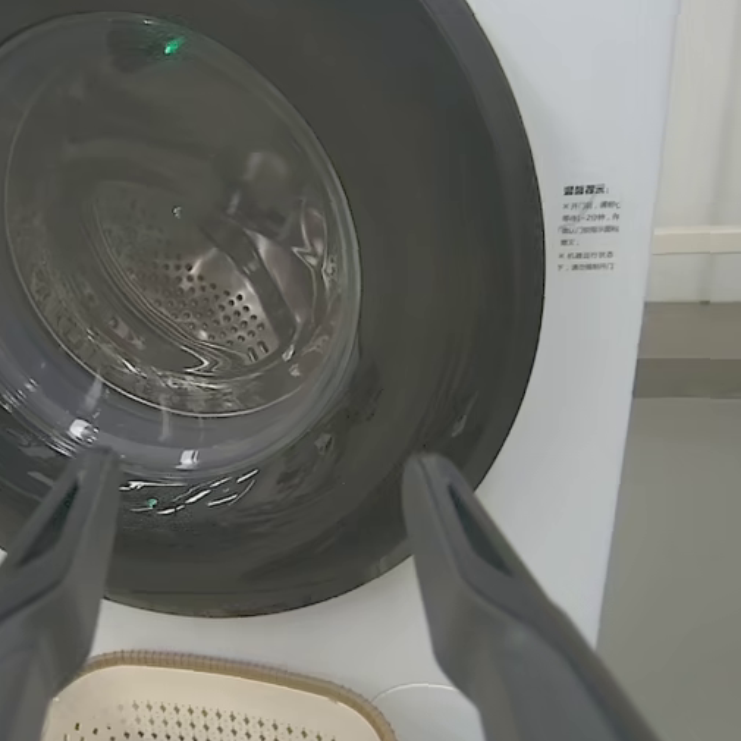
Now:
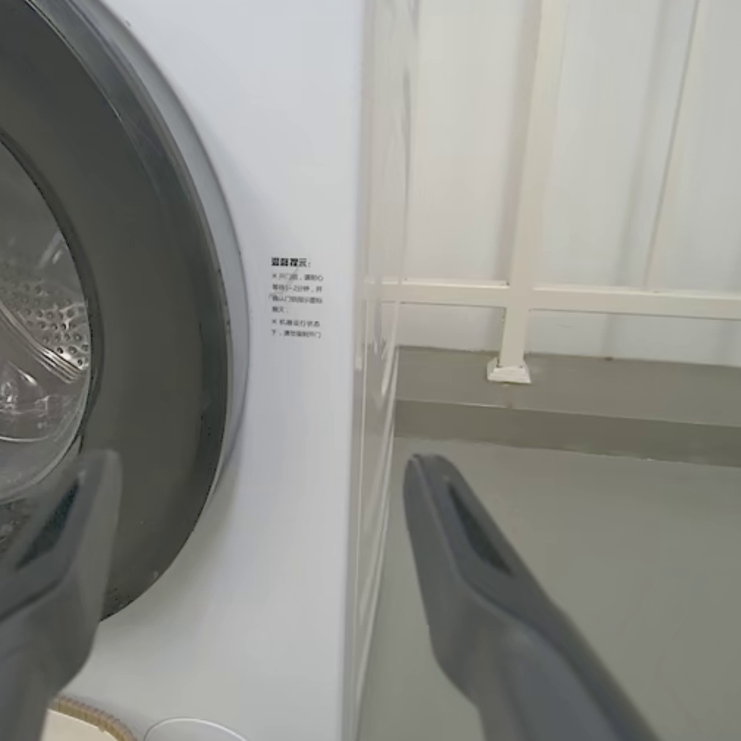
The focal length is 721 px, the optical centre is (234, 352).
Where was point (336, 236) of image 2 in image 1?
[640, 159]
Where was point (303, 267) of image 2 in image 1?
[599, 194]
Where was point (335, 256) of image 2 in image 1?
[636, 179]
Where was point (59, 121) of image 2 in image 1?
[361, 52]
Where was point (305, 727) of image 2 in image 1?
hidden
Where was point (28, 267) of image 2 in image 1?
[259, 225]
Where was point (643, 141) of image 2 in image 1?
out of view
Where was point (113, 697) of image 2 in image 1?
[337, 668]
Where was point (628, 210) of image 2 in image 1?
[728, 148]
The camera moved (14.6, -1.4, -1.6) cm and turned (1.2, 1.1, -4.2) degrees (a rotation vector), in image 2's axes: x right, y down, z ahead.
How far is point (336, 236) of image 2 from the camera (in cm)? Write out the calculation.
In image 1: (640, 159)
Lens distortion: small
Corrected for the turn = (640, 159) rotated by (-1.2, -1.1, 4.2) degrees = (632, 206)
Parallax in x = 632 − 336 = 296 px
Pixels from centre = 632 − 234 = 398 px
Depth = (focal length × move right − pixels from centre × move ahead) / parallax = (721 × 14.6 − 398 × (-1.6)) / 296 = (10526.6 − (-636.8)) / 296 = 11163.4 / 296 = 37.7 cm
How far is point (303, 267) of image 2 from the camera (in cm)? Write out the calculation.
In image 1: (599, 194)
Lens distortion: small
Corrected for the turn = (599, 194) rotated by (-1.2, -1.1, 4.2) degrees = (590, 237)
Parallax in x = 590 − 303 = 287 px
Pixels from centre = 590 − 234 = 356 px
Depth = (focal length × move right − pixels from centre × move ahead) / parallax = (721 × 14.6 − 356 × (-1.6)) / 287 = (10526.6 − (-569.6)) / 287 = 11096.2 / 287 = 38.7 cm
